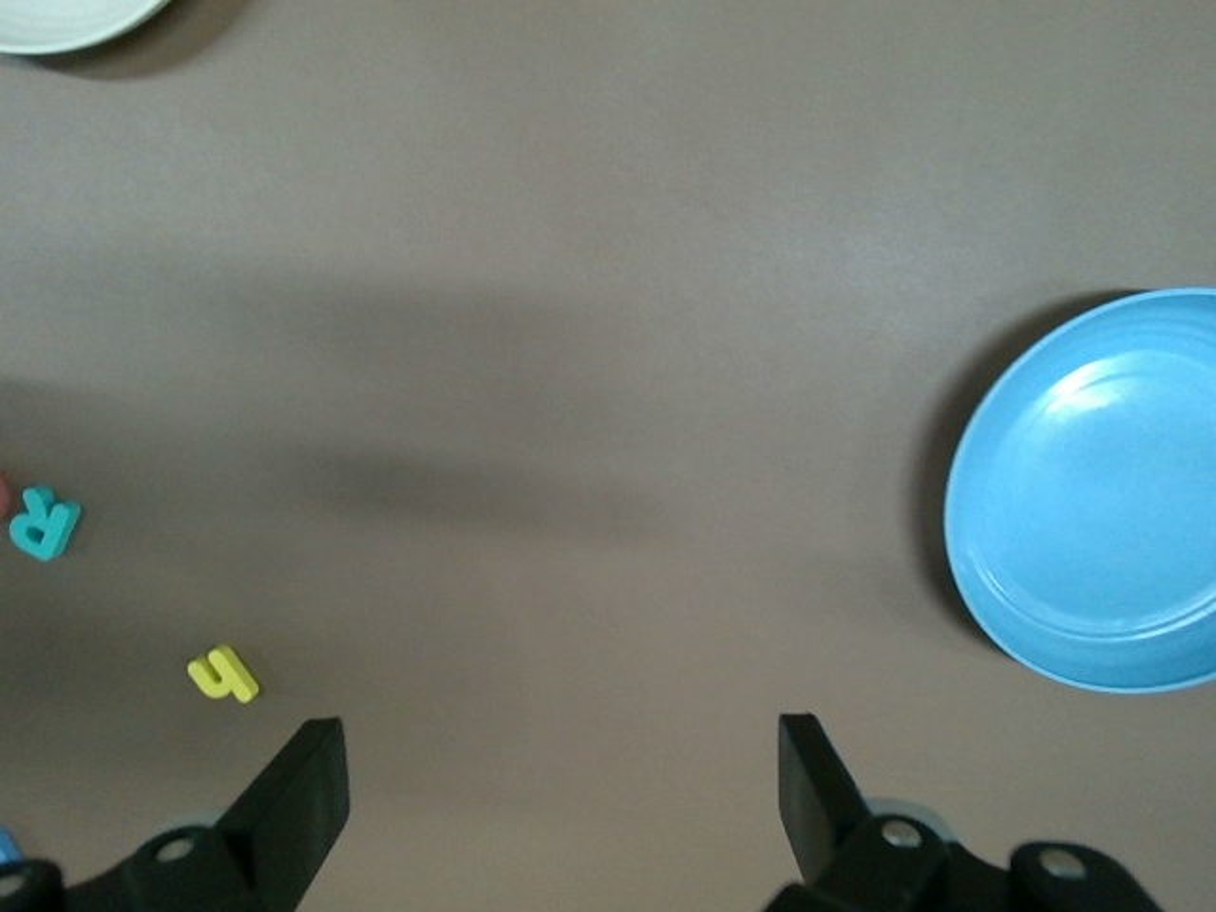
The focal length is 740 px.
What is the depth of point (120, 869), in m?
0.100
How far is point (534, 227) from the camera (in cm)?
34.8
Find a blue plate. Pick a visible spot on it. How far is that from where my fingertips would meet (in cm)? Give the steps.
Where the fingertips would meet: at (564, 726), depth ≈ 16.4 cm
Blue plate: at (1083, 474), depth ≈ 36.1 cm
Forward = object depth − fingertip depth = 36.1 − 16.4 = 19.7 cm
Right of the fingertips ≈ 24.4 cm
Down from the fingertips ≈ -5.2 cm
Straight-line distance = √(forward² + right² + down²) = √(19.7² + 24.4² + (-5.2)²) = 31.8 cm
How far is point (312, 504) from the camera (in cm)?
38.2
